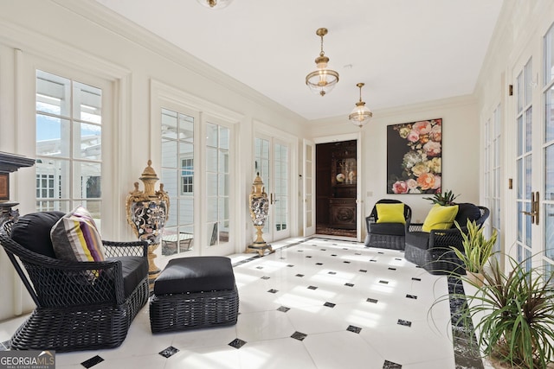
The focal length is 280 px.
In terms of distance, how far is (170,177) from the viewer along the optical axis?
11.6 ft

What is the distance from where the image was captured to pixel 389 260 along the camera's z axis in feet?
13.5

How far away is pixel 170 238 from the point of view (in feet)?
11.5

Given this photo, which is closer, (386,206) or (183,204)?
(183,204)

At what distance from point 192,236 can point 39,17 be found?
2.69 metres

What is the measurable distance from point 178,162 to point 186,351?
2.40 m

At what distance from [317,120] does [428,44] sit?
3.37 metres

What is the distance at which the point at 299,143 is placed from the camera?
634 centimetres

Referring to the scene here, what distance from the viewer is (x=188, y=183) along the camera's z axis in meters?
3.75

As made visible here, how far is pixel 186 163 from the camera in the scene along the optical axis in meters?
3.74

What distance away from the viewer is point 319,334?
2.00 meters

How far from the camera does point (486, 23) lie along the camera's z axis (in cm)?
281

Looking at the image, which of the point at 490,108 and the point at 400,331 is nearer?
the point at 400,331

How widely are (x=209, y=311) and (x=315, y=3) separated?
2.75 metres

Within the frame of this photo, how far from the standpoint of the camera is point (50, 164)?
96.0 inches

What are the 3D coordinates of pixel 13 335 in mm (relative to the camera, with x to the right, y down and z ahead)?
(-1699, 976, 1786)

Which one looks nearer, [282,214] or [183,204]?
[183,204]

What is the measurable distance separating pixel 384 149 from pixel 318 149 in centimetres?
281

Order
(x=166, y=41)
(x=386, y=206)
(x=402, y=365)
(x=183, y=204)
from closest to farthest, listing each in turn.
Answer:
(x=402, y=365) → (x=166, y=41) → (x=183, y=204) → (x=386, y=206)

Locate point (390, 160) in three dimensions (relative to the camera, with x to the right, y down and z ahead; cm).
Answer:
(231, -49, 562)

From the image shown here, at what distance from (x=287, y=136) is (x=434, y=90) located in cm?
275

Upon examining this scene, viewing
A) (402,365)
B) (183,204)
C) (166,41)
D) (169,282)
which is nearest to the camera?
(402,365)

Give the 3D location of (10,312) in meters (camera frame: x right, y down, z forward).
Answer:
(-2.09, 1.01, 2.18)
